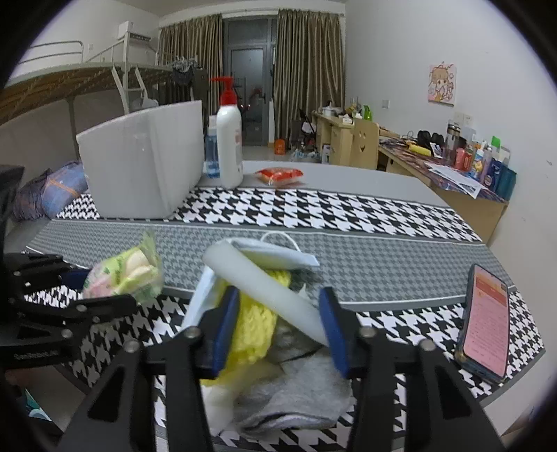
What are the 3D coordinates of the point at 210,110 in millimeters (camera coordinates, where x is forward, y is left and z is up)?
(3139, 1202, 2230)

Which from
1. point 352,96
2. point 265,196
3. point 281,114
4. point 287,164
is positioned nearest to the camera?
point 265,196

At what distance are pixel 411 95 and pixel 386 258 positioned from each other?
5.912 ft

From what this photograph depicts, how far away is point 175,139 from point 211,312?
11.02 inches

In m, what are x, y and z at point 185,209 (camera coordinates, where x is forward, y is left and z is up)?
(0.306, 0.145, 0.043)

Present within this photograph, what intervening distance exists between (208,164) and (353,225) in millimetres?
302

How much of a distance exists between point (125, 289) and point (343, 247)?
0.225 metres

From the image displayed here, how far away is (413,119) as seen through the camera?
4.139ft

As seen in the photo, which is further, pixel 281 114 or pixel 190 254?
pixel 281 114

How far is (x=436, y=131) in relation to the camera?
1.018 metres

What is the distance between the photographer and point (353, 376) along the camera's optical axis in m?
0.062

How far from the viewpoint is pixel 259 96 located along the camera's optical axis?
3.189m

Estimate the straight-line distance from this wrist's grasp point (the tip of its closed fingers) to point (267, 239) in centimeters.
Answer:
12.7

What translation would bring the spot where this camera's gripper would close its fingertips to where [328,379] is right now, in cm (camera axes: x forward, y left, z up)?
(-3.3, -2.6, -4.3)

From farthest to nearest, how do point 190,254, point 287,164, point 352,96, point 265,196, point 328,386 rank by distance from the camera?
point 352,96 → point 287,164 → point 265,196 → point 190,254 → point 328,386

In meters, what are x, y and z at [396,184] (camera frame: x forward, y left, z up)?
(0.429, -0.270, 0.122)

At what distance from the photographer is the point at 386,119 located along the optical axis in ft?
5.610

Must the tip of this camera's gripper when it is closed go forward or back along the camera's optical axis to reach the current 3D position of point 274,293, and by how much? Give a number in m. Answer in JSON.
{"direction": "back", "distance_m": 0.021}

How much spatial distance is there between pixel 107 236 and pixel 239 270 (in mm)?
270

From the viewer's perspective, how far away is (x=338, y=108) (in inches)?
100.29

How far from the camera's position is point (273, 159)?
9.935 ft

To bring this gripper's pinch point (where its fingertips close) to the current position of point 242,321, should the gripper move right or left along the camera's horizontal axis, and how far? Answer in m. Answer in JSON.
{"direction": "left", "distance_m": 0.020}

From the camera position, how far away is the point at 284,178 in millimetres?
358

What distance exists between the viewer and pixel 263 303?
109 millimetres

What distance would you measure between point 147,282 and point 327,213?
0.248 metres

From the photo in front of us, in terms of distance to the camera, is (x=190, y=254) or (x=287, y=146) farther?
(x=287, y=146)

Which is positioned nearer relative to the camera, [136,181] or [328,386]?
[328,386]
